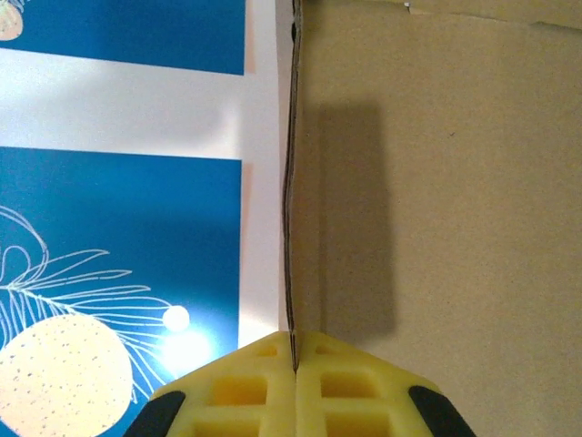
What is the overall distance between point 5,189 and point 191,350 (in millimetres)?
321

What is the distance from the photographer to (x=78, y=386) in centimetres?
47.4

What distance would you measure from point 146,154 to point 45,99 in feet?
0.466

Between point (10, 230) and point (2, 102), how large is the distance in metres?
0.164

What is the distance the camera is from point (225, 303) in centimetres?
51.8

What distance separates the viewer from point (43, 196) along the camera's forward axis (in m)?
0.463

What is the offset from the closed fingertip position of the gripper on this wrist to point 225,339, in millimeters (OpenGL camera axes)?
(-97, -141, -425)

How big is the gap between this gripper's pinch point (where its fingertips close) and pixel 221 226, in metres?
0.436

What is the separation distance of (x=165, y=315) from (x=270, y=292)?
152 millimetres

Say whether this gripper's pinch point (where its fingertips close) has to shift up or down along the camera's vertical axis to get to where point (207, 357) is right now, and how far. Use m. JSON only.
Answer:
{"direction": "down", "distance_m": 0.165}

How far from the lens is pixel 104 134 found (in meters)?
0.480

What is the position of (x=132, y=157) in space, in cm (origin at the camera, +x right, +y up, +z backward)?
(-21.9, 8.3, -48.8)

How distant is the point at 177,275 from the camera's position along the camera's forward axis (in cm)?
50.3

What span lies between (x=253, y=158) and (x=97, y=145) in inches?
8.30

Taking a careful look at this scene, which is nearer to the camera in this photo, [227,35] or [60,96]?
[60,96]

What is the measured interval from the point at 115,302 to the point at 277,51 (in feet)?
1.403

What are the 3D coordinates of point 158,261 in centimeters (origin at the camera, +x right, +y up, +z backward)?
(-18.5, -6.1, -49.7)

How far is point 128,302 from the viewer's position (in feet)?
1.601

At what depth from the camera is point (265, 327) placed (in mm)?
531

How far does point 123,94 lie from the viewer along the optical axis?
1.593ft

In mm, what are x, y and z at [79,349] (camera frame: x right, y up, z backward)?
(-284, -176, -474)

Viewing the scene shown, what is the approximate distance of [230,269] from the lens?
519 mm
